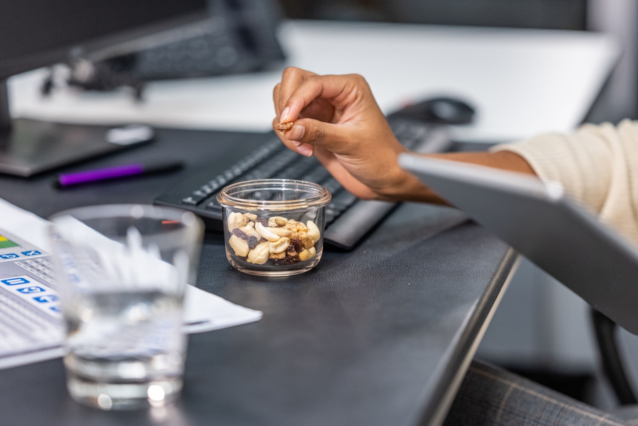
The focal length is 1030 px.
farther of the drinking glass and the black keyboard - the black keyboard
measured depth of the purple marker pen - 974 millimetres
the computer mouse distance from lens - 1245 millimetres
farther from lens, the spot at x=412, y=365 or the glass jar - the glass jar
